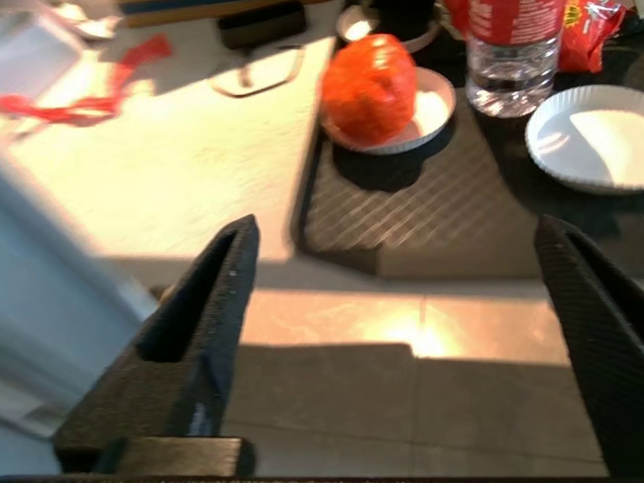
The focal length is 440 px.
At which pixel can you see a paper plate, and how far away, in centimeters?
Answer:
(433,111), 36.7 cm
